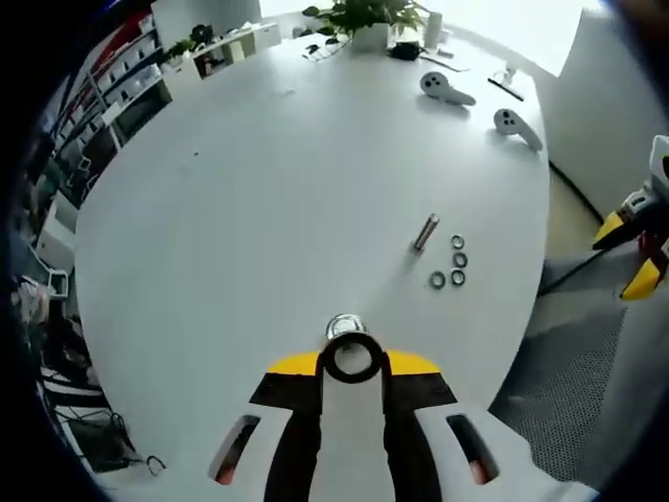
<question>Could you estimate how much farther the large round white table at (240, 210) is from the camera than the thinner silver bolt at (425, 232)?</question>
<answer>Roughly 6.0 centimetres.</answer>
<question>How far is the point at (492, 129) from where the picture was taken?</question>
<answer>Roughly 34.2 centimetres.</answer>
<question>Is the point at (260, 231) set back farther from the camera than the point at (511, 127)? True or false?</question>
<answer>False.</answer>
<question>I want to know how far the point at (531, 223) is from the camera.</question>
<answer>Roughly 24.9 centimetres.</answer>
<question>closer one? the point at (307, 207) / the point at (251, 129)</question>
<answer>The point at (307, 207).</answer>
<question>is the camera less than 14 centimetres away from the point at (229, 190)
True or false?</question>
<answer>False.</answer>
